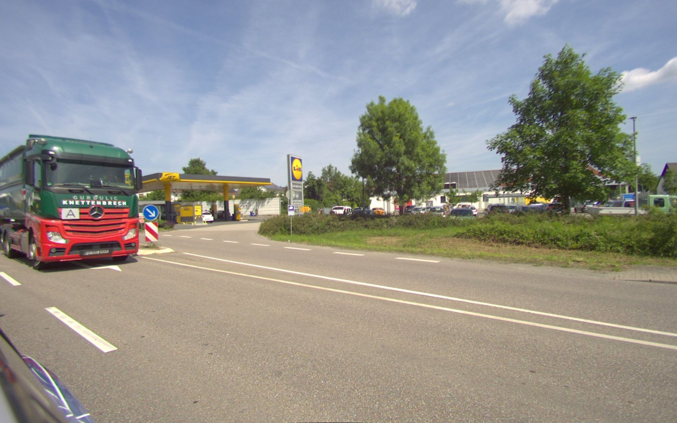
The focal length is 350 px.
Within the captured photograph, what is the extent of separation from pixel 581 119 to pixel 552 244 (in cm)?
787

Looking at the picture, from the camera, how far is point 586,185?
1738cm

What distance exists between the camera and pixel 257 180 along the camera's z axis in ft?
166

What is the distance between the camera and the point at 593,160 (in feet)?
56.7

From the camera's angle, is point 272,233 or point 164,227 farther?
point 164,227

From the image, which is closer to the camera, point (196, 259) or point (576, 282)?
point (576, 282)

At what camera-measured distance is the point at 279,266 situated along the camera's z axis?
33.3ft

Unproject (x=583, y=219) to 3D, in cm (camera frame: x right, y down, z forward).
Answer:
(1215, 43, 1711)

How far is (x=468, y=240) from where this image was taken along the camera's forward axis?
15.3 metres

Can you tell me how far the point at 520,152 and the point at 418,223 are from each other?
22.3ft

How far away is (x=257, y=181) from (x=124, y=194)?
39.2 m

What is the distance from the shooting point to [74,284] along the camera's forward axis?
25.8ft

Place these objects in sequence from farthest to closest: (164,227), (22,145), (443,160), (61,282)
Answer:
1. (164,227)
2. (443,160)
3. (22,145)
4. (61,282)

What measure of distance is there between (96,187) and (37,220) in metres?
1.71

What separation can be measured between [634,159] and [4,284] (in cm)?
2622

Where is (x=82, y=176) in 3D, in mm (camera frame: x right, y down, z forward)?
(-8330, -1097, 11671)

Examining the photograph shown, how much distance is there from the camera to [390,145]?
20150 millimetres

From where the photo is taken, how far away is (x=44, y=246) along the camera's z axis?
997 centimetres

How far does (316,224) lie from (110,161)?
1212cm

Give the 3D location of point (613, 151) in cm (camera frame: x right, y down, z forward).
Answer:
(1340, -272, 1680)

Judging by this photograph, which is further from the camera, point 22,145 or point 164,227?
point 164,227

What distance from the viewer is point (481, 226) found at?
15.5 m

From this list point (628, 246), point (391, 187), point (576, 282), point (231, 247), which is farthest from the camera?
point (391, 187)
